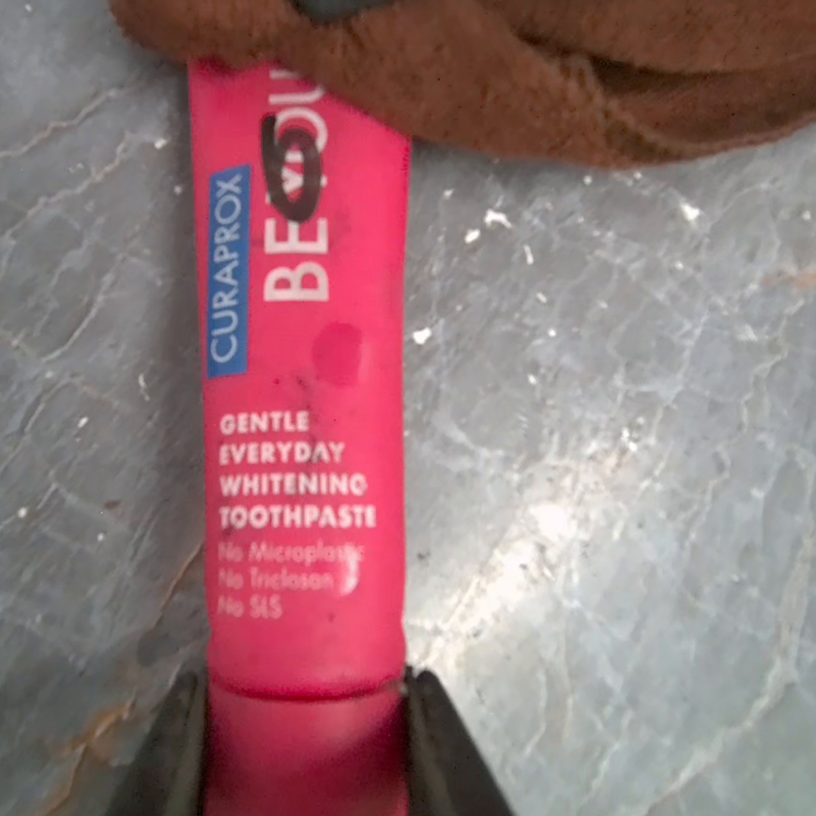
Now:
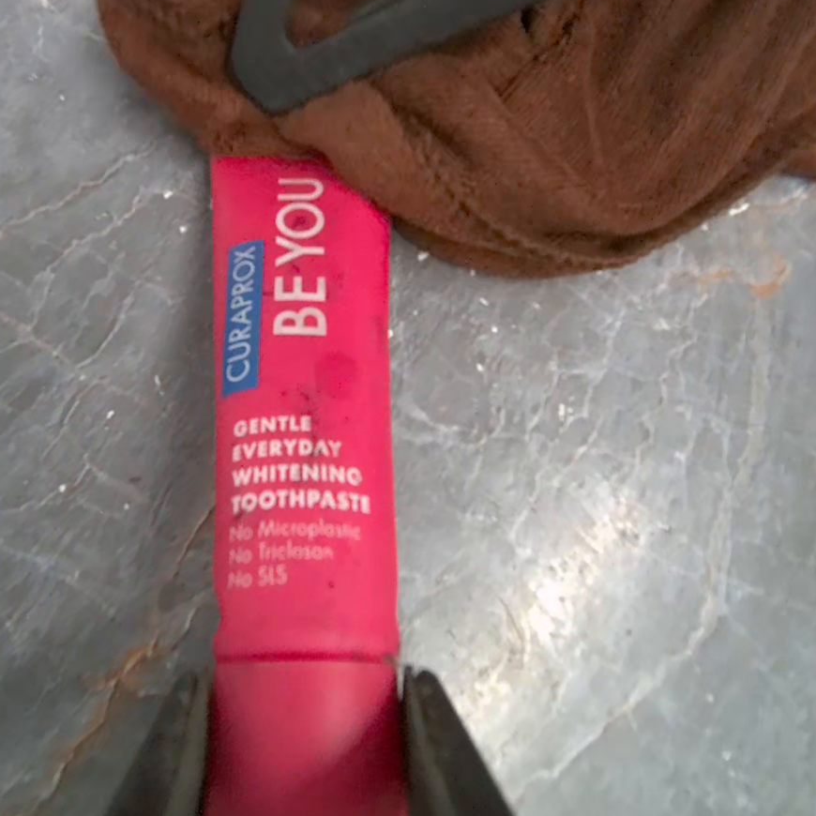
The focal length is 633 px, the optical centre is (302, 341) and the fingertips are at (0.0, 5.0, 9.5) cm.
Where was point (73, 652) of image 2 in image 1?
[33, 711]
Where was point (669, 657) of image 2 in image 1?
[727, 730]
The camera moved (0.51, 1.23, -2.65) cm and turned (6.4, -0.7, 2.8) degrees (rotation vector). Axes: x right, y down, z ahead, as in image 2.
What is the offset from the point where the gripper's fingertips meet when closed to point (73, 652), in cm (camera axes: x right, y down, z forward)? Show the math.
Match in image 1: (33, 711)
Lens distortion: small
Without the rotation = (33, 711) rotated by (-6.4, 0.7, -2.8) degrees = (43, 825)
Shift in y = 825 − 652 = 173 px
Pixels from centre = 825 − 341 = 484 px
Depth = (focal length × move down − pixels from centre × move ahead) / shift = (633 × 1.23 − 484 × (-2.65)) / 173 = (778.59 − (-1282.6)) / 173 = 2061.19 / 173 = 11.9 cm
Right of the camera ≈ -4.3 cm
Down from the camera ≈ 5.5 cm
From the fingertips = (right, down, depth) − fingertips = (-4.3, 5.5, 11.9) − (0.0, 5.0, 9.5) = (-4.3, 0.5, 2.4) cm
Would the fingertips close on that exact spot? no
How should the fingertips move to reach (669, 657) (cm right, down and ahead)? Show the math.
Match in image 1: (727, 730)
Lens distortion: small
Without the rotation = (727, 730) rotated by (-6.4, 0.7, -2.8) degrees = (795, 815)
Shift in y = 815 − 657 = 158 px
Pixels from centre = 815 − 341 = 474 px
Depth = (focal length × move down − pixels from centre × move ahead) / shift = (633 × 1.23 − 474 × (-2.65)) / 158 = (778.59 − (-1256.1)) / 158 = 2034.69 / 158 = 12.9 cm
Right of the camera ≈ 7.5 cm
Down from the camera ≈ 6.1 cm
From the fingertips = (right, down, depth) − fingertips = (7.5, 6.1, 12.9) − (0.0, 5.0, 9.5) = (7.5, 1.1, 3.4) cm
Would the fingertips close on that exact spot? no
